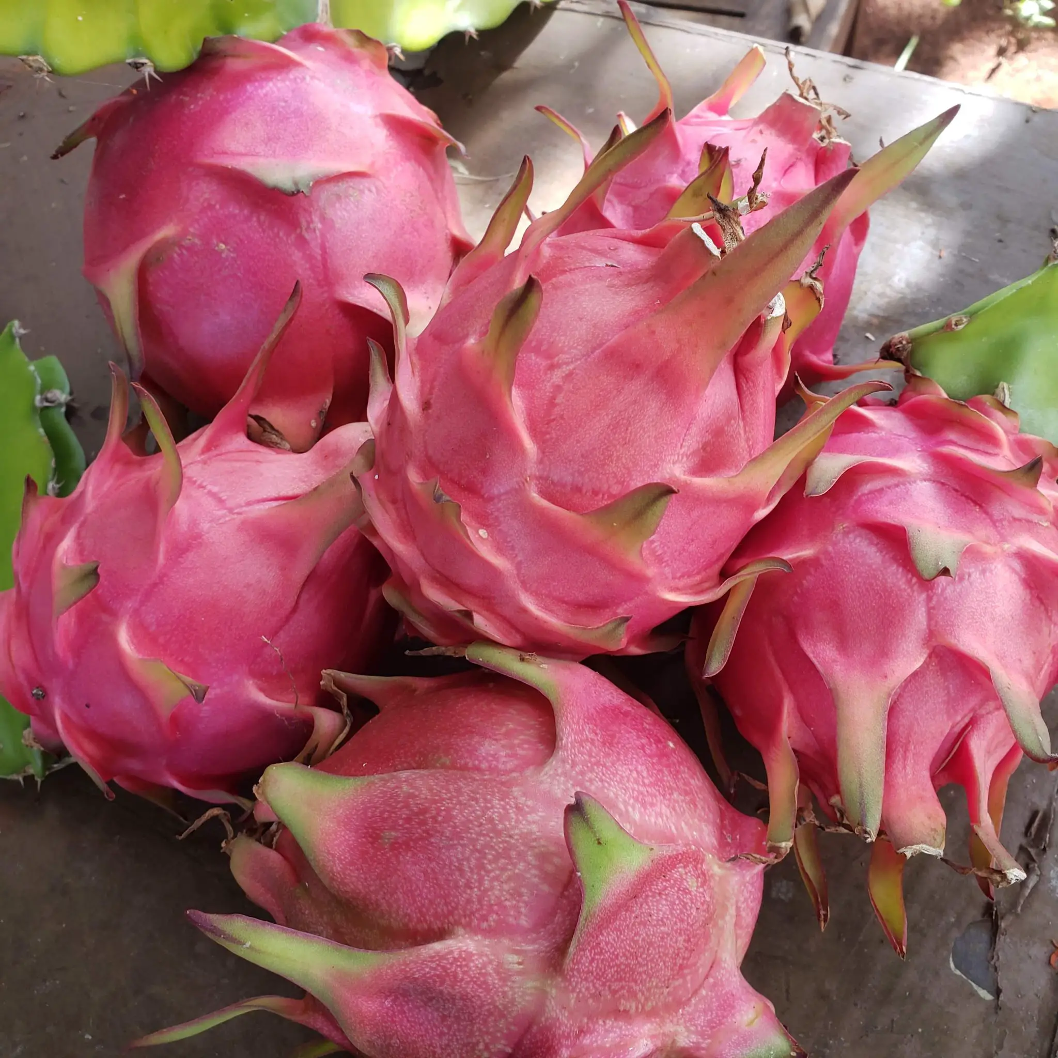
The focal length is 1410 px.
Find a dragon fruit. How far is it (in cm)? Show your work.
Position in the image: (589, 421)
Edge pixels: (411, 624), (848, 171)
Size in the image = √((848 − 411)² + (624 − 171)²) = 629 px
True size ≈ 14.5 cm
Depth = focal length × true size ÷ size in the image = 1410 × 14.5 ÷ 629 = 32.5 cm
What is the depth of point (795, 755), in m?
0.363
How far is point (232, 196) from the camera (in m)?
0.384
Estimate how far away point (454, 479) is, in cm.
32.5
